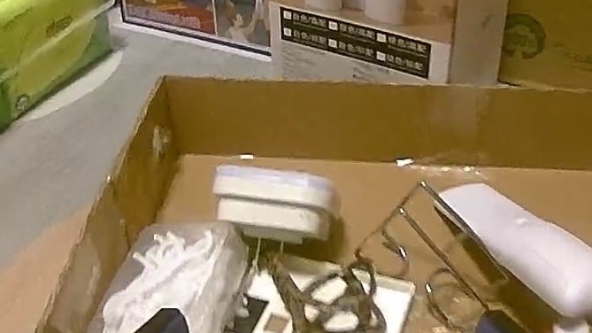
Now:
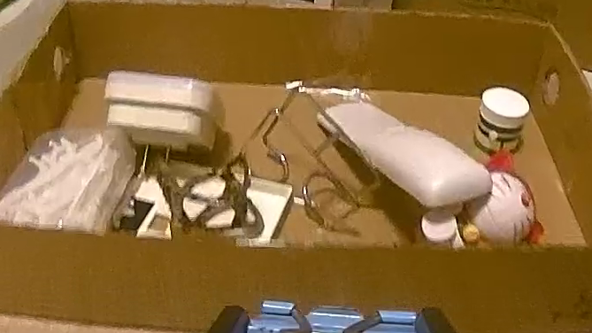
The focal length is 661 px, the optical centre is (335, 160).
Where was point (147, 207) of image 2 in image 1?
[261, 306]
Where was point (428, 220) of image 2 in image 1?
[561, 327]
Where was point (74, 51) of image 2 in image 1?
[173, 129]
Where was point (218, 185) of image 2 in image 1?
[338, 286]
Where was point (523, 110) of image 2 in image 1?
out of view
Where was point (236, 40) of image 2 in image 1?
[346, 118]
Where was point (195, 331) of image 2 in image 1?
out of view
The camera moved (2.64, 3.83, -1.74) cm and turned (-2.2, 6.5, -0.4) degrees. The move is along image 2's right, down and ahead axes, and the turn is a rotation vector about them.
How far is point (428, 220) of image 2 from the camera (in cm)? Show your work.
Match in image 1: (561, 327)
Lens distortion: too large to triangulate
Estimated depth: about 31.9 cm
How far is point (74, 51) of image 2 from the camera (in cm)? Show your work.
Match in image 1: (173, 129)
Lens distortion: too large to triangulate
Estimated depth: about 43.4 cm
